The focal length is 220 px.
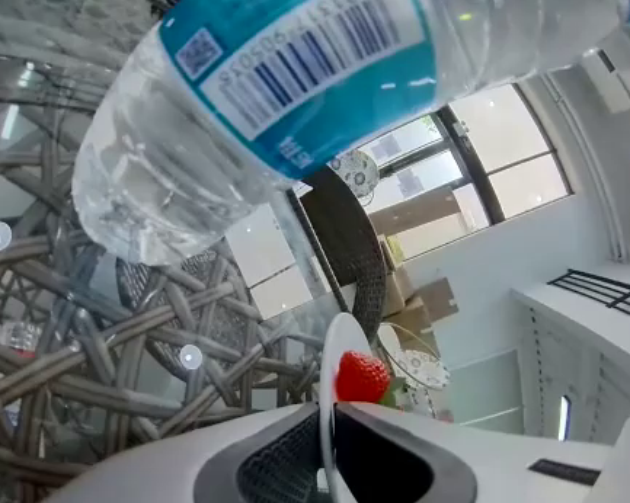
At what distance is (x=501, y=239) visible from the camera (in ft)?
9.836

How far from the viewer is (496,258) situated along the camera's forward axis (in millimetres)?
3004

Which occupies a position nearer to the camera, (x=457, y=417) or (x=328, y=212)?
(x=328, y=212)

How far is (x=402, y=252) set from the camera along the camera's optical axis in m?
3.851

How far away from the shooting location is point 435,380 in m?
0.942

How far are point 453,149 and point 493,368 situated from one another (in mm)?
4092

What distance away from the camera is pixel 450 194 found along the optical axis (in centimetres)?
344.1

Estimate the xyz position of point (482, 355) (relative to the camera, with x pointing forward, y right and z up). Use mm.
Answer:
(3004, 3022, -1748)

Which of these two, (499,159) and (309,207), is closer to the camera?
(309,207)

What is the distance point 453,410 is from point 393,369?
4131mm

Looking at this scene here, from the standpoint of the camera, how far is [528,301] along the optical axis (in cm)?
233.9

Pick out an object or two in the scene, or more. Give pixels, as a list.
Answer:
- plate [328, 396]

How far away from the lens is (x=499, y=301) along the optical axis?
9.630 ft

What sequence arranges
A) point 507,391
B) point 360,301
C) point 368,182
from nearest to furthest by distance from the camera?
point 360,301 < point 368,182 < point 507,391

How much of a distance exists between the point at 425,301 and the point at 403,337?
2.363 feet

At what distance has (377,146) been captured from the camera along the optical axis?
13.049 feet

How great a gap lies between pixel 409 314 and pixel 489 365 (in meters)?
2.142

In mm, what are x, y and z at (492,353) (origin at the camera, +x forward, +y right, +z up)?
(2939, 3207, -1708)
